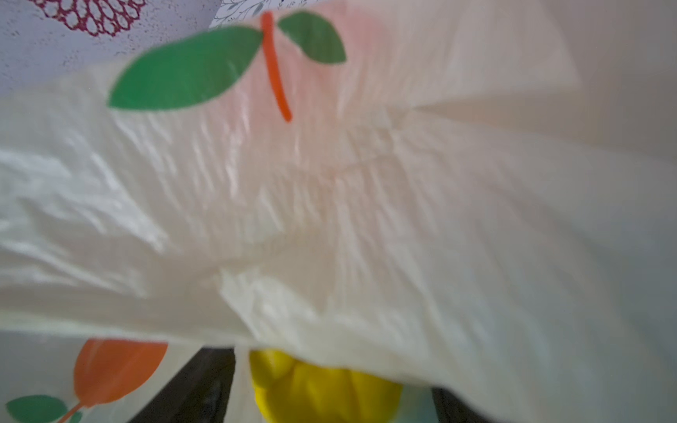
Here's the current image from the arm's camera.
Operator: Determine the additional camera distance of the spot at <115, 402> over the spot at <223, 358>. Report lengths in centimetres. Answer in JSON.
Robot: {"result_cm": 4.3}
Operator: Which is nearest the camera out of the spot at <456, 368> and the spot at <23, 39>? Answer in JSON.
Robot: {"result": "spot at <456, 368>"}
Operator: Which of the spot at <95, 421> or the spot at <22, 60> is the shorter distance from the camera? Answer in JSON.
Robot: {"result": "spot at <95, 421>"}
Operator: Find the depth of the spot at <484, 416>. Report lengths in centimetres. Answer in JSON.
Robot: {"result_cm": 6.8}
